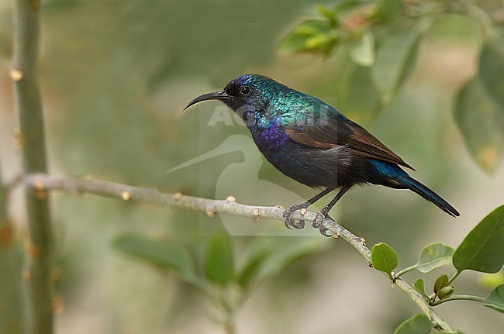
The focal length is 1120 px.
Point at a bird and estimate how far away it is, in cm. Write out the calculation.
Location: (314, 143)
Edges: (202, 94), (458, 215)
Apparent size = sqrt((458 - 202)^2 + (215 - 94)^2) = 283 px
True size: about 8.9 cm
Distance = focal length * true size / apparent size = 1120 * 8.9 / 283 = 35.2 cm
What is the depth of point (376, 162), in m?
0.353
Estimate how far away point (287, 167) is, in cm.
35.3
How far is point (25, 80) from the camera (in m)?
0.502
